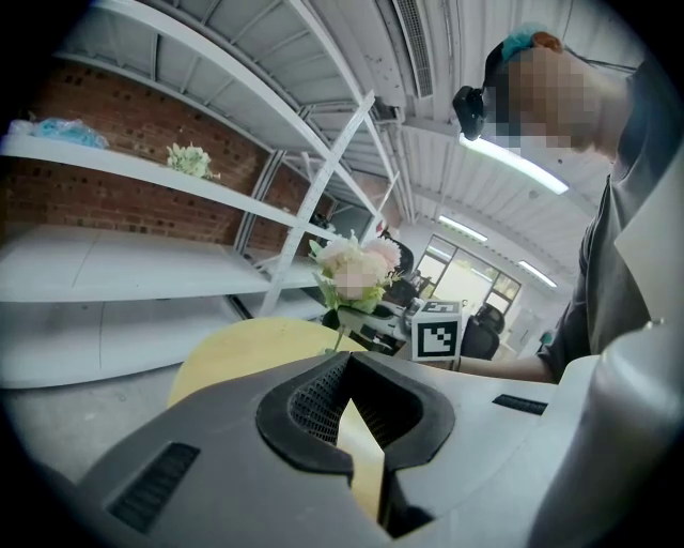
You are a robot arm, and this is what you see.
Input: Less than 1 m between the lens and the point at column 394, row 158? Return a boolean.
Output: false
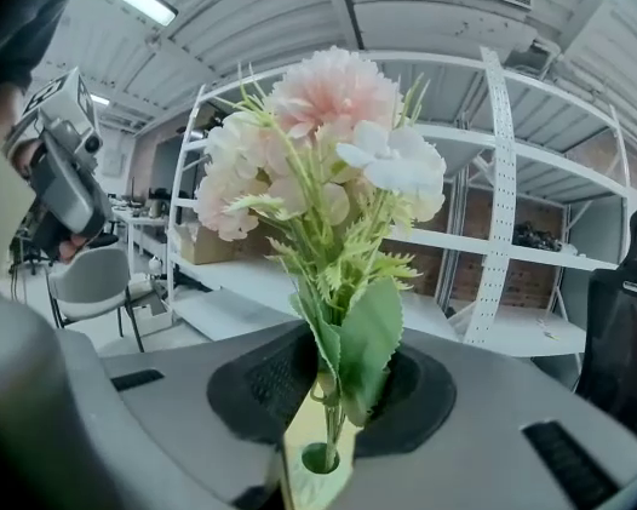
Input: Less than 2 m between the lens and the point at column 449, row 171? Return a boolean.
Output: true
